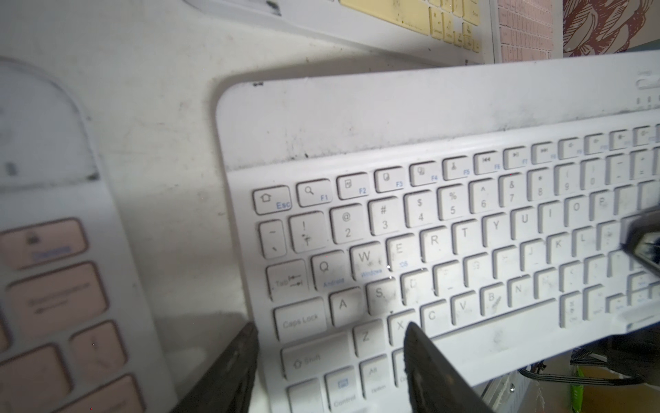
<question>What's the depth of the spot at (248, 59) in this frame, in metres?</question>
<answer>0.093 m</answer>
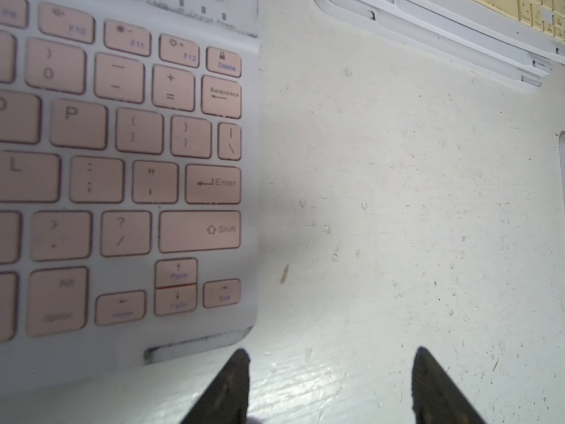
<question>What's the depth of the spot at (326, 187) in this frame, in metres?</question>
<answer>0.147 m</answer>
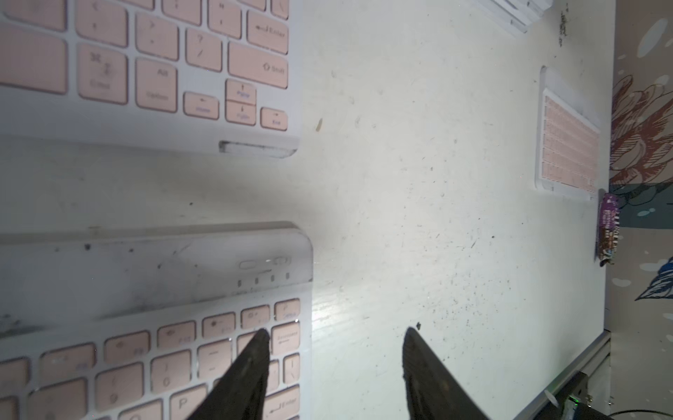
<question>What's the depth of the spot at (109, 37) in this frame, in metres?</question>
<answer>0.087 m</answer>
